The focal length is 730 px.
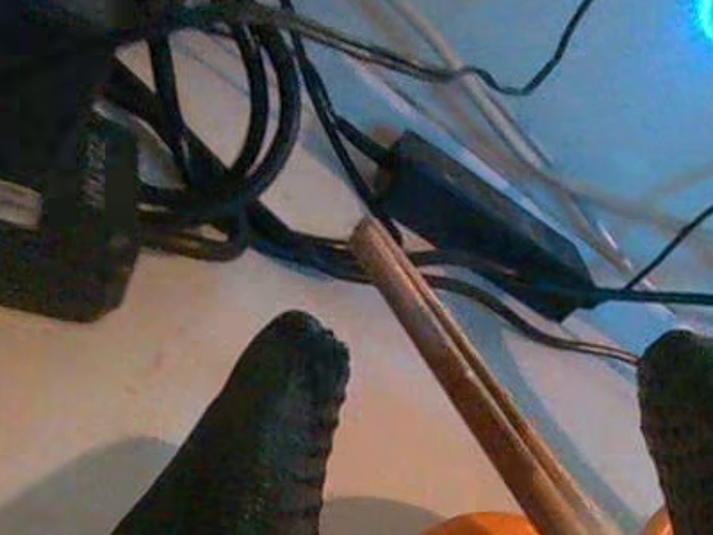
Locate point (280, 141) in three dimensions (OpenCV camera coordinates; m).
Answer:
(-0.025, -0.042, 0.253)

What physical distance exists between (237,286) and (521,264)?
193 millimetres

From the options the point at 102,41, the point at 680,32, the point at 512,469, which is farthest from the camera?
the point at 680,32

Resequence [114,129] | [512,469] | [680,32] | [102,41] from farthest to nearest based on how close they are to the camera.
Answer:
[680,32] → [114,129] → [102,41] → [512,469]

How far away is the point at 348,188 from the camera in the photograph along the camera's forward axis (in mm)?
375

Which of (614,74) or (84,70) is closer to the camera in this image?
(84,70)

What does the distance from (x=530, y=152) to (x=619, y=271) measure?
0.309 feet

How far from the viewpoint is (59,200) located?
18.7 centimetres

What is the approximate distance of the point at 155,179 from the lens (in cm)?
26.4

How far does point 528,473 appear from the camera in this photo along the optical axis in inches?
4.01

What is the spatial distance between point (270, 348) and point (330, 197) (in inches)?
10.43

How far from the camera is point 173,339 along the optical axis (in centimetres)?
21.7

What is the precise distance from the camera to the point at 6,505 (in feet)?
0.50

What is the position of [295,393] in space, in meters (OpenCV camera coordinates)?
(-0.007, 0.015, 0.084)

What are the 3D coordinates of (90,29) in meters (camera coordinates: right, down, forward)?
(-0.050, -0.045, 0.146)

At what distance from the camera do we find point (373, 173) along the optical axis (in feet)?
1.29

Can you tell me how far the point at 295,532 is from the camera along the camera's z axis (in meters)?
0.07

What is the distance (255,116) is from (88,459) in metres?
0.14

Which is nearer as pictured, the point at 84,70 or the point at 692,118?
the point at 84,70

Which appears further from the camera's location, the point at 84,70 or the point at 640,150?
the point at 640,150

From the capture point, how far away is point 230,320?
0.786 ft

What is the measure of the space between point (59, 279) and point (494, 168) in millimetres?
295

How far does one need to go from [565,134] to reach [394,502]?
27.5cm
